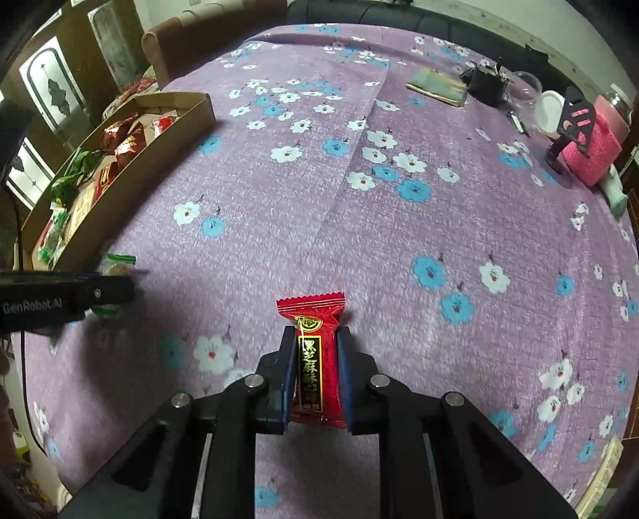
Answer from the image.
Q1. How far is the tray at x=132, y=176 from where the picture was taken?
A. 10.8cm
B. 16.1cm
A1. B

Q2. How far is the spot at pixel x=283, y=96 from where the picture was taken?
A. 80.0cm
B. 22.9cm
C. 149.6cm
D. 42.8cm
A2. B

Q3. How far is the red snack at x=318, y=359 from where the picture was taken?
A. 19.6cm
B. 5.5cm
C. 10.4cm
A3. C

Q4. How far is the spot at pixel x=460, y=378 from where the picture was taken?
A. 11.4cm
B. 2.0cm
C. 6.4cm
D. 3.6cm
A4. A

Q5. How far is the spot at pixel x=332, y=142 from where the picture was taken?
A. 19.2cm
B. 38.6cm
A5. A

